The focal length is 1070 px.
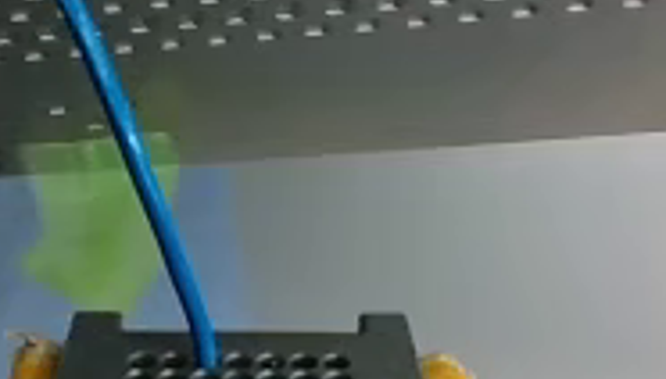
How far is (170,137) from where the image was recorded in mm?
465

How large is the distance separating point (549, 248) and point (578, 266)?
23 mm

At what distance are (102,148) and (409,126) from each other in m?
0.134

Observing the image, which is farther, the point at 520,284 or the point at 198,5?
the point at 520,284

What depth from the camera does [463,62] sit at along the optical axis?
17.01 inches

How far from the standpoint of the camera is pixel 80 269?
468mm

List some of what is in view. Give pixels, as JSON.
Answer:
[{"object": "blue cable", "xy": [84, 37]}]

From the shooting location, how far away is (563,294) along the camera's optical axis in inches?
29.58

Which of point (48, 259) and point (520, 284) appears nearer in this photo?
point (48, 259)

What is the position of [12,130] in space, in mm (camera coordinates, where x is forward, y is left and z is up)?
(466, 141, 26)

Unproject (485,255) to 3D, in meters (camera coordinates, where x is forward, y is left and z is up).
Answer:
(0.740, -0.102, -0.045)

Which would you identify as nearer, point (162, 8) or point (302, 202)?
point (162, 8)

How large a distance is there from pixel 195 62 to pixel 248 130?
0.133 ft

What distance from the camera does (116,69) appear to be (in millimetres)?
441

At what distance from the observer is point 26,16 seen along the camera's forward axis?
16.82 inches

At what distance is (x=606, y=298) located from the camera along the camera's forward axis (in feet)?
2.447

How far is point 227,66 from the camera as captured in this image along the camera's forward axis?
438 mm

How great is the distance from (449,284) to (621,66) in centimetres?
34.4
